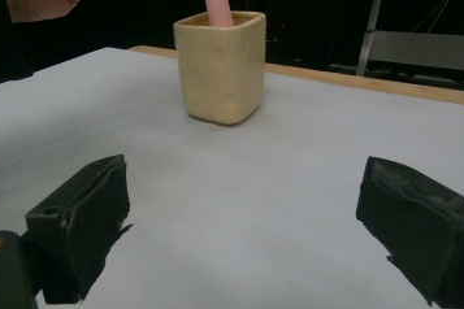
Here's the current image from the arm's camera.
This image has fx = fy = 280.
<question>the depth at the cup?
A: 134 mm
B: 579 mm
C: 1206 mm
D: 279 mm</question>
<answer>D</answer>
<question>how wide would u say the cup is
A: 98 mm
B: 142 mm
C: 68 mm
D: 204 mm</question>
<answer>A</answer>
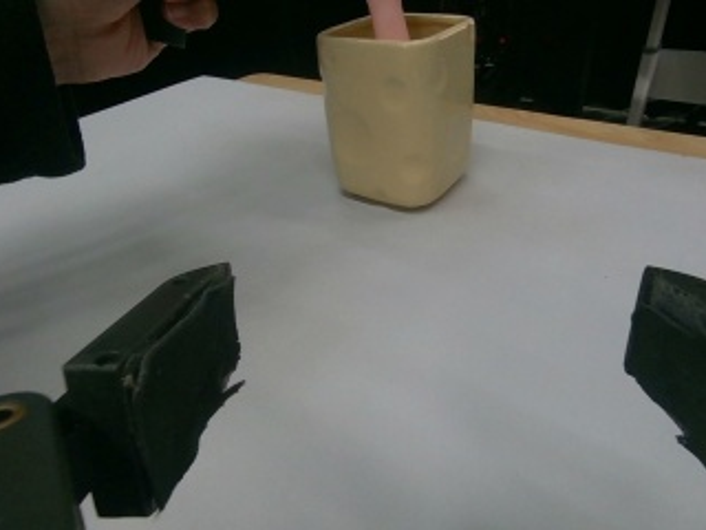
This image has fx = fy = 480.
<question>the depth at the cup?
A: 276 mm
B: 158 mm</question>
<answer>A</answer>
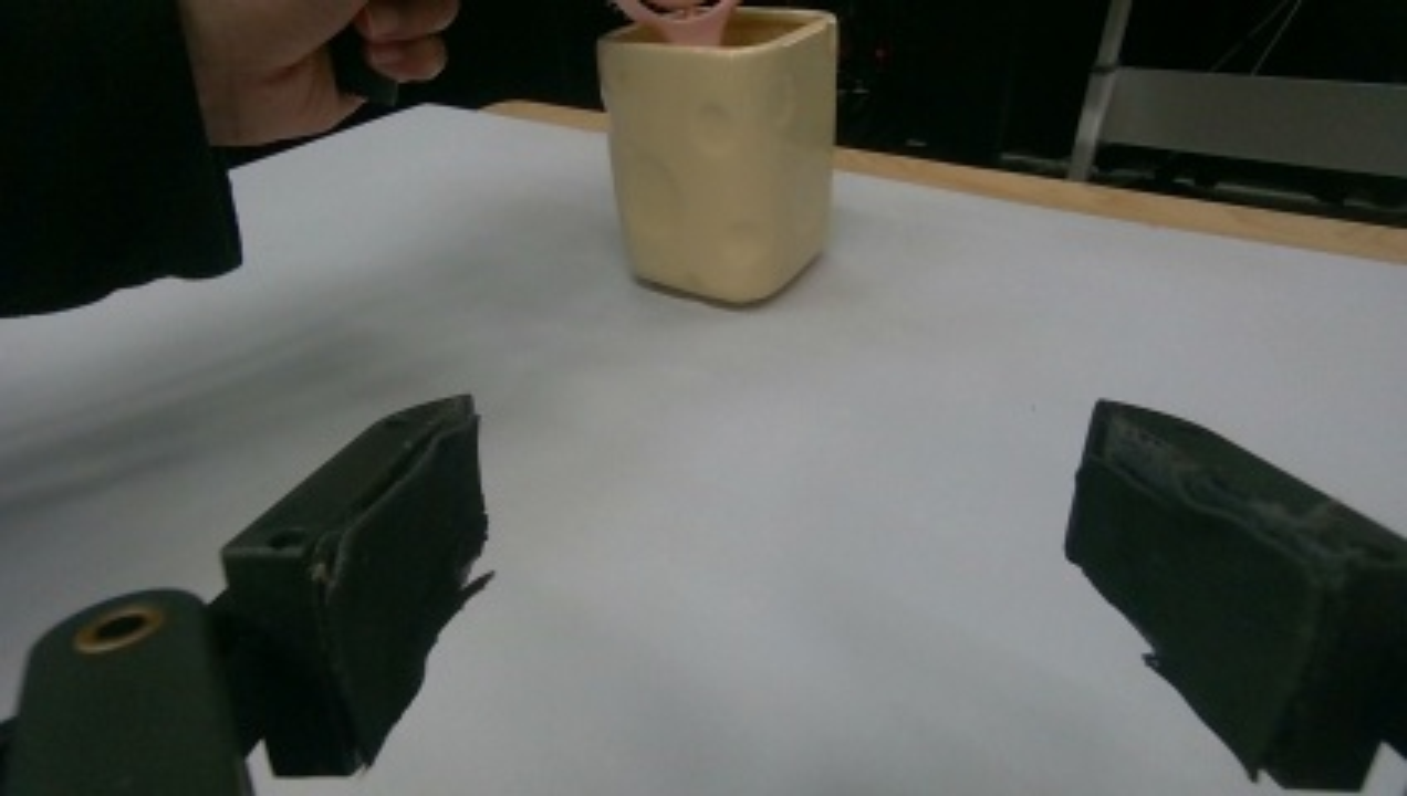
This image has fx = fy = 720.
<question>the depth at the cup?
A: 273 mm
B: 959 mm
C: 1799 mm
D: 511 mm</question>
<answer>A</answer>
